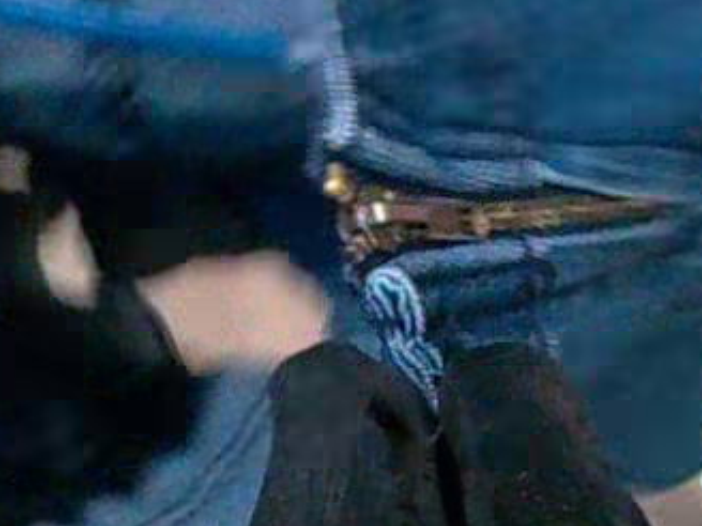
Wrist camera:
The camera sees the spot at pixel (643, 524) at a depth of 7.2 centimeters.
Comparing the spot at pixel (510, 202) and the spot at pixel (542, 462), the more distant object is the spot at pixel (510, 202).
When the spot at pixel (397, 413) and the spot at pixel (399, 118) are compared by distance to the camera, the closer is the spot at pixel (397, 413).
